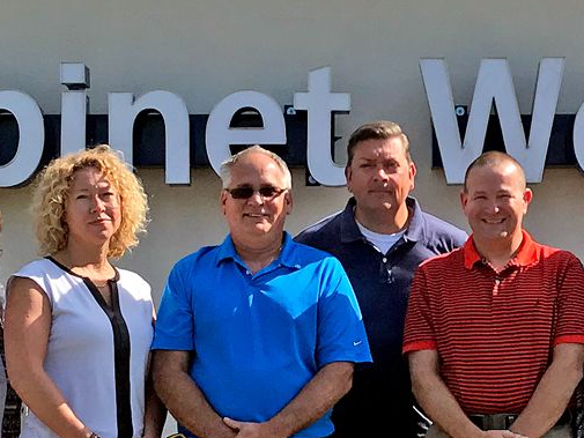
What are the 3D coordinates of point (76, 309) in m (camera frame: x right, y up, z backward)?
(-0.52, -0.22, -3.61)

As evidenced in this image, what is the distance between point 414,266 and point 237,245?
0.58 metres

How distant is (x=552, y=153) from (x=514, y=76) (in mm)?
364

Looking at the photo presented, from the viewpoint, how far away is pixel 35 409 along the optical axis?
11.7 ft

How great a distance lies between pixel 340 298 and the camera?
367 cm

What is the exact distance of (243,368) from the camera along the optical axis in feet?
11.8

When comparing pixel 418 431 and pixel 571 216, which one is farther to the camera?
pixel 571 216

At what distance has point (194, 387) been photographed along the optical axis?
3.64m

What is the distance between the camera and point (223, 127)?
578 cm

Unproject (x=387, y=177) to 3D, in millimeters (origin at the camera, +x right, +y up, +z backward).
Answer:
(264, 114, -3981)

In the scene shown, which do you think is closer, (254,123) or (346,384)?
(346,384)

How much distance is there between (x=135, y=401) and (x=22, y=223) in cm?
246

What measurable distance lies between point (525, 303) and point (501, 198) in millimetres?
264

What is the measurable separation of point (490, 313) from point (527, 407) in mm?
243

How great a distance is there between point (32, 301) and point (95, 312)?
156 millimetres

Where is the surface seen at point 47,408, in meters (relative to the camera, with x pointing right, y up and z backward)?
(-0.58, -0.45, -3.53)

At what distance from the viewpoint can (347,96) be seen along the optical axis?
18.9 feet

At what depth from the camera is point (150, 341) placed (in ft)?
12.3

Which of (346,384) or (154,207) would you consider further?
(154,207)

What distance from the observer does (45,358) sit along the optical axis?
11.9ft

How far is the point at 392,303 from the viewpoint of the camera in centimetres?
398
